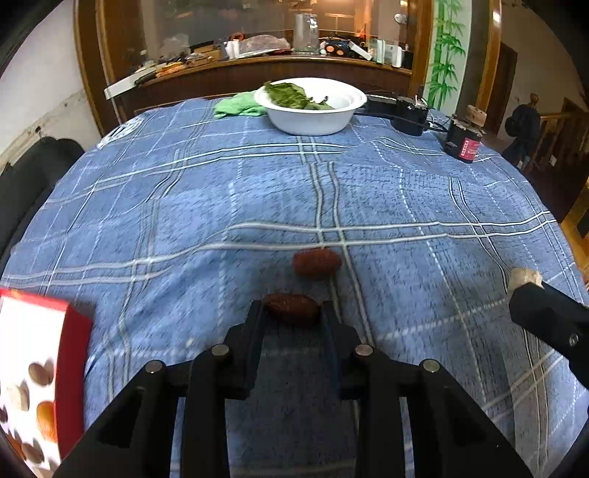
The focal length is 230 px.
Please report the distance between the lens and point (459,345). [centimeters]
Answer:
10.8 centimetres
20 centimetres: is point (206,284) farther than that from the camera?
Answer:
No
Can you tell me whether point (439,174) or point (206,396) is closer to the camera?
Answer:
Point (206,396)
In this image, is point (436,334) over 30 centimetres away from the camera?
Answer:
No
Please report the distance between the lens and point (466,141). [centimeters]
Answer:
23.3 centimetres
what depth is point (202,112) at
[centimeters]
Answer:
36.3 centimetres
